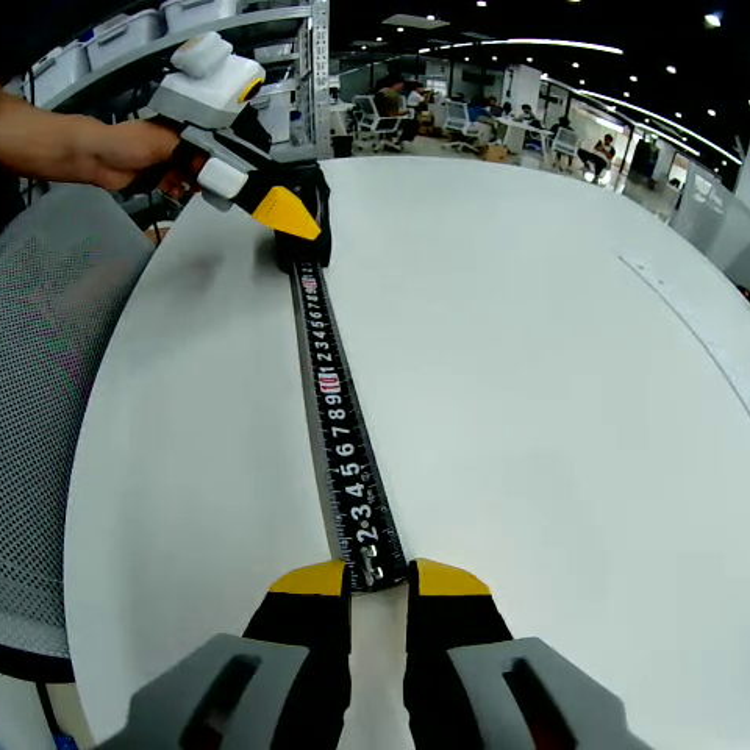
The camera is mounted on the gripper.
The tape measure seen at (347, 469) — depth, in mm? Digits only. 139
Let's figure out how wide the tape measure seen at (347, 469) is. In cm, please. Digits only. 2.5
